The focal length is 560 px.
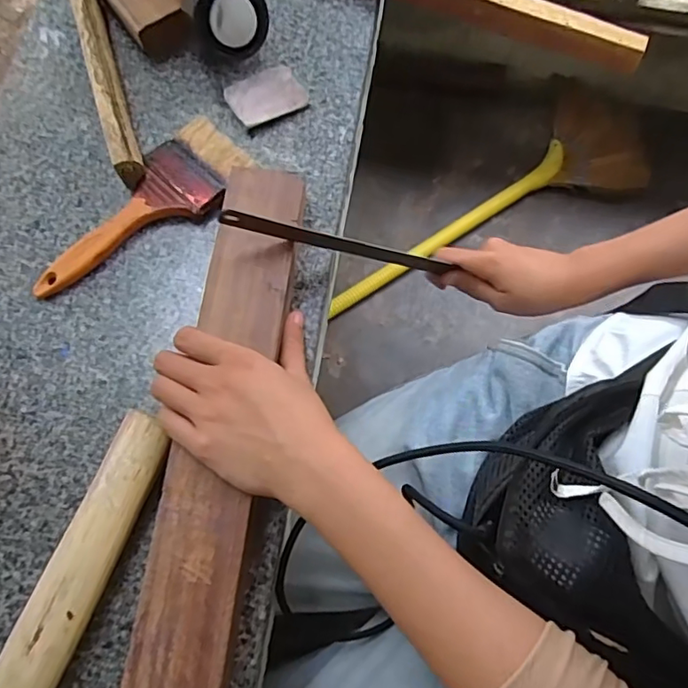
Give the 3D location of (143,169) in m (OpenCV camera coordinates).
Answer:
(-0.154, -0.134, 0.428)

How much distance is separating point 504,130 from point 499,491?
1.02 meters

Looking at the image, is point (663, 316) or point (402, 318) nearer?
point (663, 316)

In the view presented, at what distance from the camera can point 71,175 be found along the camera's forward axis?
445 millimetres

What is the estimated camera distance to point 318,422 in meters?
0.33

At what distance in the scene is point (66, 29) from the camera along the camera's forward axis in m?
0.49

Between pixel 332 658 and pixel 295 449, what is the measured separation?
237mm

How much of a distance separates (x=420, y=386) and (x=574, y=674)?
244 mm

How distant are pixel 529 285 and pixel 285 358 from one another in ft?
0.69

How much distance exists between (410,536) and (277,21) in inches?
17.68

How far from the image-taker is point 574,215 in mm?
1130

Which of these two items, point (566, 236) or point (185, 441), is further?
point (566, 236)

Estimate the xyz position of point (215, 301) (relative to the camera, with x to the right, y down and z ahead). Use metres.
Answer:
(-0.088, -0.029, 0.383)

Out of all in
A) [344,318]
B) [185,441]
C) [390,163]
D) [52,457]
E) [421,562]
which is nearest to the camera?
[421,562]

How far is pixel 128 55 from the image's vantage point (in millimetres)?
483

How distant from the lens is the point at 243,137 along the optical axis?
457mm

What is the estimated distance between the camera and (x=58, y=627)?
0.32 meters

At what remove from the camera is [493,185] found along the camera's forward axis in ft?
3.84

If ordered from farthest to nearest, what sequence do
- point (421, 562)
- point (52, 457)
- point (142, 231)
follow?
point (142, 231) → point (52, 457) → point (421, 562)

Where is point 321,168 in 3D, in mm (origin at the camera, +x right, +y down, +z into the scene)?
(-18, -142, 451)

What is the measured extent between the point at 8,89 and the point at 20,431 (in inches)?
11.55

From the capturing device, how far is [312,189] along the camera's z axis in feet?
1.46
